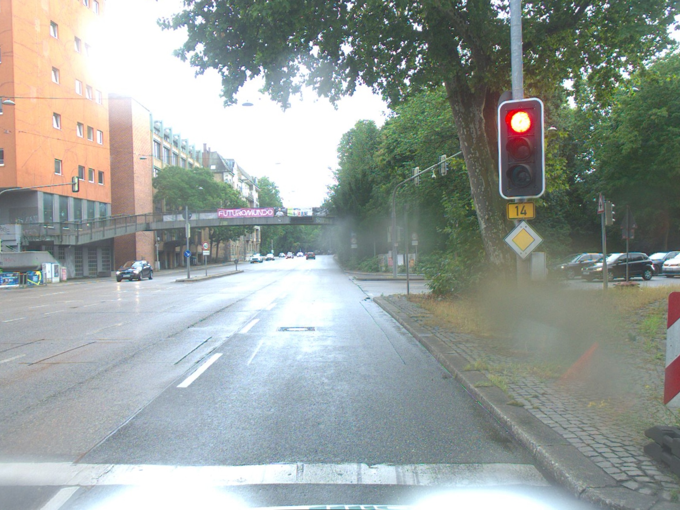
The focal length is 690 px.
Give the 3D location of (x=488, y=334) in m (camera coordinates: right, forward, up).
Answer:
(2.53, 11.76, -1.29)

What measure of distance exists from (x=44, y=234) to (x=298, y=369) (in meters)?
55.2

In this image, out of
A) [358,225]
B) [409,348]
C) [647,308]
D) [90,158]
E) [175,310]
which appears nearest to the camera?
[409,348]

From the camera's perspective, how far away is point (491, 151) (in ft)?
76.8

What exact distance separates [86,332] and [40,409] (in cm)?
774

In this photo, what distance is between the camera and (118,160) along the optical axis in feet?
253

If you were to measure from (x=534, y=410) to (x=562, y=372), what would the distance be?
188 centimetres

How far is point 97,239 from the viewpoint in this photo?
200 ft

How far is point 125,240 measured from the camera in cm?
7709

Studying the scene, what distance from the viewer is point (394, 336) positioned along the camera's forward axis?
1284 centimetres

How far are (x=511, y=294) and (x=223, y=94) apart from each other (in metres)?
10.4

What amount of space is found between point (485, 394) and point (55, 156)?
199 ft

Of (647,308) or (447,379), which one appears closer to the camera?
(447,379)

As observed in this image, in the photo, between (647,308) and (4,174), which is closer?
(647,308)

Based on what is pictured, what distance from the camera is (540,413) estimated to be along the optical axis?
20.9ft

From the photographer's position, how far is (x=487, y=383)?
7.66 m

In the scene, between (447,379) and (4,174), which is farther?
(4,174)

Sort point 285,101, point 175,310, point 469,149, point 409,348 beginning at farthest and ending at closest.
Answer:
point 285,101 > point 469,149 > point 175,310 > point 409,348

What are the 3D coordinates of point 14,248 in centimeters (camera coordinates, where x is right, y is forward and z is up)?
(-2626, 5487, 51)

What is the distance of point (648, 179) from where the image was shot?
182 feet

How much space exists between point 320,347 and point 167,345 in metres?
2.75

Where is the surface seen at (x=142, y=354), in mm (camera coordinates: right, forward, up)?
(-3133, 10817, -1503)

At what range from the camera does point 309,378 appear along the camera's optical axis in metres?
8.57
